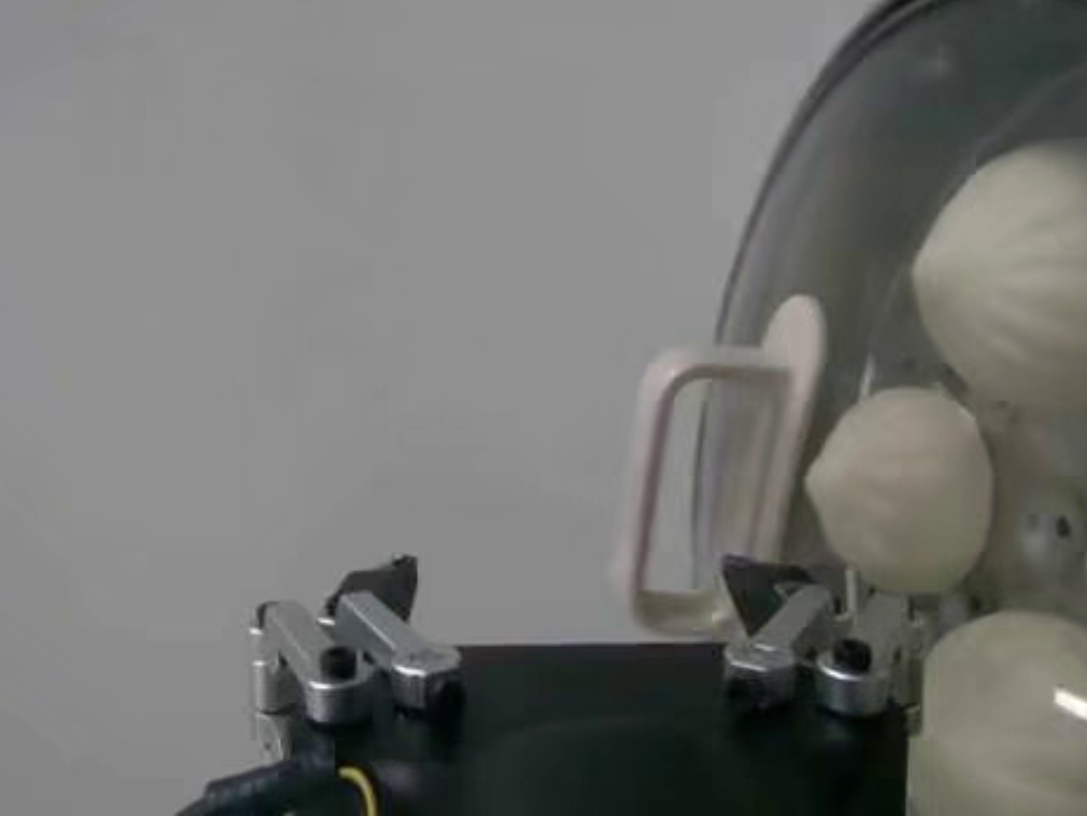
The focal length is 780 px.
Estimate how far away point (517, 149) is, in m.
0.52
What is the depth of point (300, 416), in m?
0.53
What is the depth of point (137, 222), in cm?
51.6
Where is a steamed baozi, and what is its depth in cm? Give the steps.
Position in the image: (1066, 227)
Edge pixels: (1052, 142), (1052, 406)
Span in the image = 406 − 142 = 264 px
True span ≈ 7.4 cm
Distance = focal length × true span ÷ span in the image = 780 × 7.4 ÷ 264 = 21.9 cm
